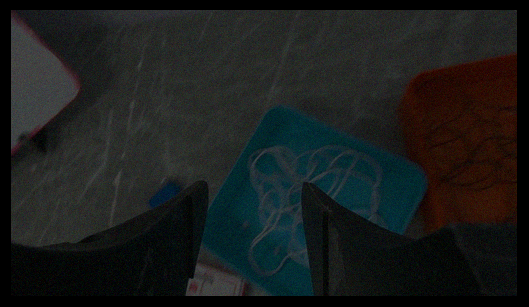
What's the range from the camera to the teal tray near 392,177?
0.316 meters

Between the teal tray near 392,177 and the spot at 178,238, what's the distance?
0.281 meters

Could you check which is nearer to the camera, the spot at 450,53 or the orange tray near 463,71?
the orange tray near 463,71

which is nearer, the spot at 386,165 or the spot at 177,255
the spot at 177,255

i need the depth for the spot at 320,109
0.368 meters

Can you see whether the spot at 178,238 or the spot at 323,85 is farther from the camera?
the spot at 323,85

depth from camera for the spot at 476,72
0.296 meters

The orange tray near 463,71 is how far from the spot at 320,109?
0.160 meters

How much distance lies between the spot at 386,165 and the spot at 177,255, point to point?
0.270 meters

